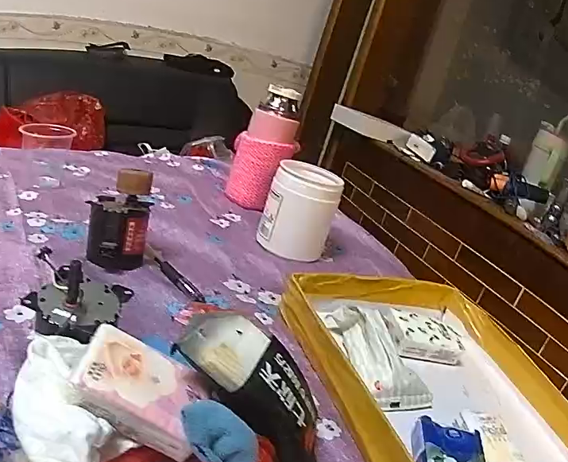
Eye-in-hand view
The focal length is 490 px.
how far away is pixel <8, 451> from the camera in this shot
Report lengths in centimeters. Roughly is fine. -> 20 cm from the camera.
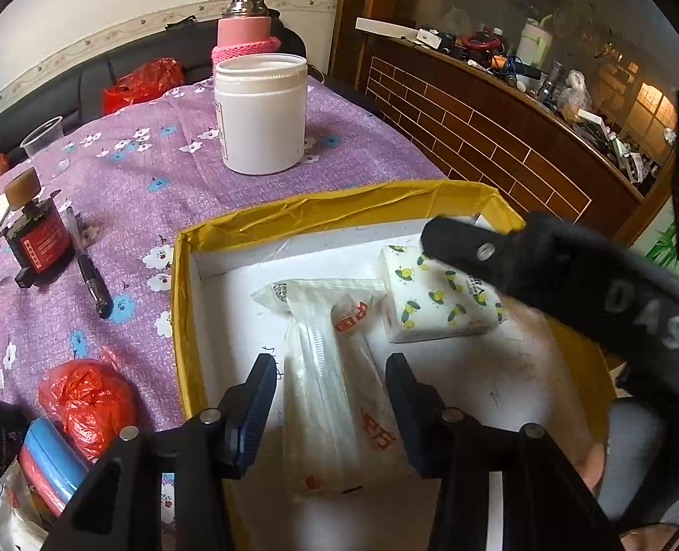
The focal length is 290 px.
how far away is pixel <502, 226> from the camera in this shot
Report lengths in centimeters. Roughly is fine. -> 20 cm from the camera.
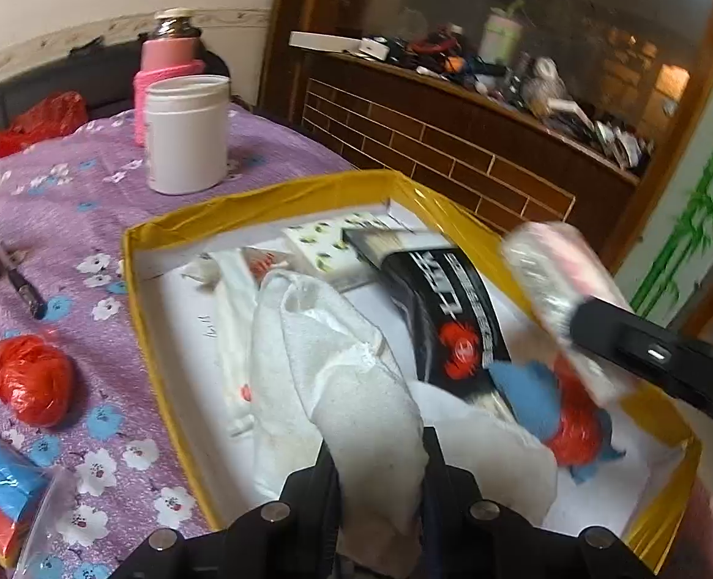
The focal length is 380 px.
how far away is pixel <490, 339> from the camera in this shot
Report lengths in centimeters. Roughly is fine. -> 19 cm from the camera.
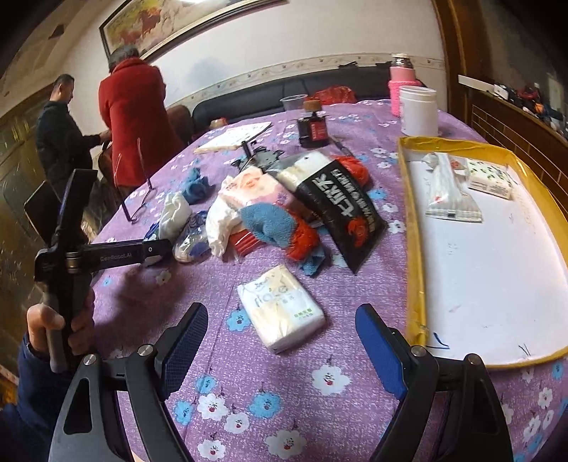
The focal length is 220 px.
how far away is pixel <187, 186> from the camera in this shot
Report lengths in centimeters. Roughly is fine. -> 33 cm from the camera.
